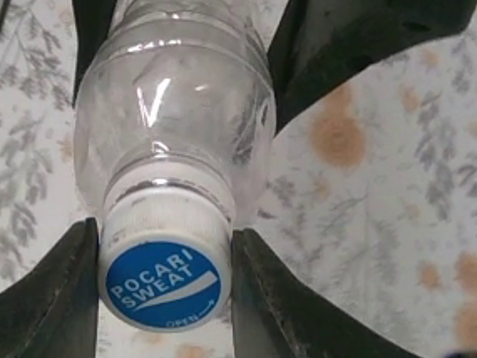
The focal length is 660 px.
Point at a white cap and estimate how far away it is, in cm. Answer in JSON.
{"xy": [166, 235], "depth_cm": 13.3}
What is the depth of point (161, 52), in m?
0.179
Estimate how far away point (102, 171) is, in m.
0.175
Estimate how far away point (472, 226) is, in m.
0.504
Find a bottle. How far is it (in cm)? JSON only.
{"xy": [174, 107], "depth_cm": 17.1}
